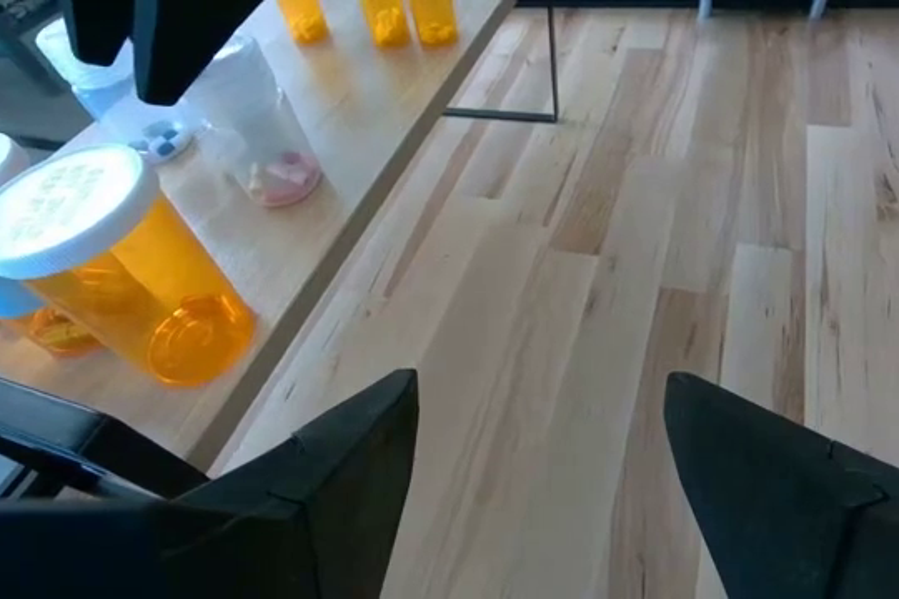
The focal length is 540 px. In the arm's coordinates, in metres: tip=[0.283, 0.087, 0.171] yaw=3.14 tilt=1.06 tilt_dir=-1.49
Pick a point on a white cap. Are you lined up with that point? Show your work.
White cap: pixel (54, 218)
Spot straight below the gripper: below the image
Gap right in the image ≈ -0.118 m
Gap up in the image ≈ 0.044 m
Image right, in the arm's axes = (cos(yaw), sin(yaw)) = (cos(3.14), sin(3.14)) = (-1.000, 0.002)
Image up, in the arm's axes = (-sin(yaw), cos(yaw)) = (-0.002, -1.000)
Move = gap right * image right + gap up * image up = -0.118 * (-1.000, 0.002) + 0.044 * (-0.002, -1.000) = (0.118, -0.044) m
Goal = tip + move = (0.283, 0.087) + (0.118, -0.044) = (0.401, 0.043) m
Distance to move = sqrt(0.118^2 + (-0.044)^2) = 0.126 m
Lined up (within 0.02 m)? 0.126 >= 0.02, so no
